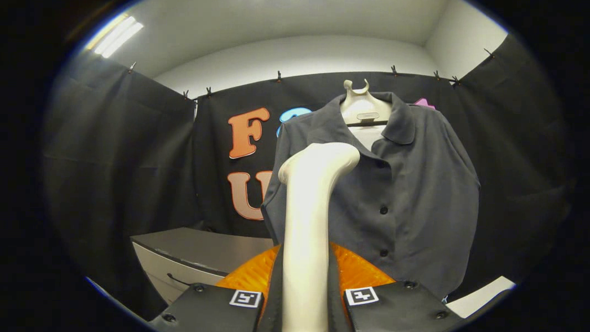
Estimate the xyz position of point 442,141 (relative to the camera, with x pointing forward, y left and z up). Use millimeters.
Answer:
(301, -325, 64)

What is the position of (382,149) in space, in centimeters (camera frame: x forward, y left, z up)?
(32.7, -17.1, 3.8)

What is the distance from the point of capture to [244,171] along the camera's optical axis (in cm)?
106.3

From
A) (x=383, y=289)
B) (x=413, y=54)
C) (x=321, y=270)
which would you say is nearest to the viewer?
(x=383, y=289)

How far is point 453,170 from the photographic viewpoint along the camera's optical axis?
273mm

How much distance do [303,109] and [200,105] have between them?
2.825 ft

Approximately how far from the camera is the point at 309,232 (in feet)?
0.363

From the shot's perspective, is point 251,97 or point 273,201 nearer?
point 273,201

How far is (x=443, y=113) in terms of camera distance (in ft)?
2.959

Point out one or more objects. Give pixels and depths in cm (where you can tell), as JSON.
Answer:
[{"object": "garment steamer", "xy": [308, 240], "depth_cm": 10.6}, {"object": "pale hanger form", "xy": [364, 108]}, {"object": "shirt", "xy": [405, 196], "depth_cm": 29.4}, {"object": "grey cabinet", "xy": [189, 254], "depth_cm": 42.5}]

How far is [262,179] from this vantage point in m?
1.031

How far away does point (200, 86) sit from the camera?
1.975 meters

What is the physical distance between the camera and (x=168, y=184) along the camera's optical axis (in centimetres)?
93.0

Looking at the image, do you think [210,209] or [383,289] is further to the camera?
[210,209]

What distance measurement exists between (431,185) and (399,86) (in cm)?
112.0

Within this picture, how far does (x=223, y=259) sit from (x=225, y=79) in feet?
7.427

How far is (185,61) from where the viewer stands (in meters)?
2.092

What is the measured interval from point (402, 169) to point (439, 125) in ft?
0.569
